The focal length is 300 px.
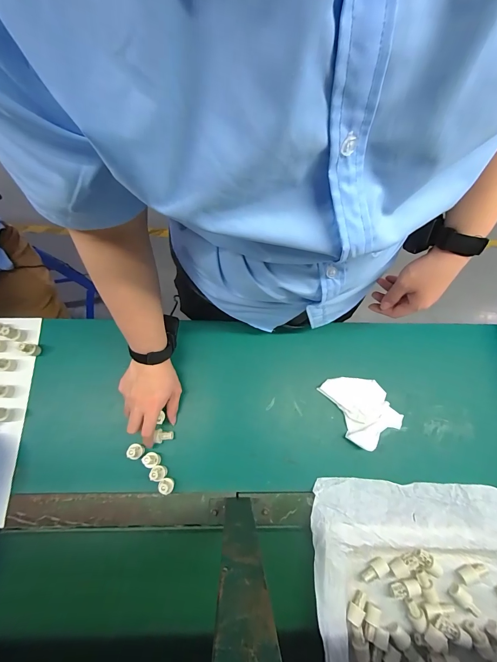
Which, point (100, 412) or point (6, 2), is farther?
point (100, 412)

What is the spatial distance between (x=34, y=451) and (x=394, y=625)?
63.8 centimetres

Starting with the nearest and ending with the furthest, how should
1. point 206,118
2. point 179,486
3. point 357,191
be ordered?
point 206,118 → point 357,191 → point 179,486

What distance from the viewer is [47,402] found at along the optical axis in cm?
53.2

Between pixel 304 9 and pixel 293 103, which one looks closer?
pixel 304 9

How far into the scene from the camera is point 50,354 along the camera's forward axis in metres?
0.562

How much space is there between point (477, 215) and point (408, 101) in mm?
272

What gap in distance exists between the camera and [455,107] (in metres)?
0.173

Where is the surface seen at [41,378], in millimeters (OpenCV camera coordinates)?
(-373, 85, 549)

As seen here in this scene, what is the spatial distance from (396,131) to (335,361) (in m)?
0.440

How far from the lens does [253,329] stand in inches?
22.98

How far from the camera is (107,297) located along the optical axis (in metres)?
0.393

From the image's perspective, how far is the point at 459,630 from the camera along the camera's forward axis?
464 millimetres

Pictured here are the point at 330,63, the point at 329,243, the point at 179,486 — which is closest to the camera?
the point at 330,63

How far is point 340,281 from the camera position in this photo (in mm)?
327

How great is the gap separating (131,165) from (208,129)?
4.9 centimetres

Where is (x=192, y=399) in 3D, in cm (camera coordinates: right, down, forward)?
(-10.3, 12.6, 56.0)

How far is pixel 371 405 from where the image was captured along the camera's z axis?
549 millimetres

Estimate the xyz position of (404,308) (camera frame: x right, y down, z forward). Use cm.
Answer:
(23.7, -3.5, 46.0)

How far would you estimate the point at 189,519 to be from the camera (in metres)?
0.506

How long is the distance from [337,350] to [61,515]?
55.4cm

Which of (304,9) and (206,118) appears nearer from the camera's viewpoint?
(304,9)

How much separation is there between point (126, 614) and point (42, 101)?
2.008 feet
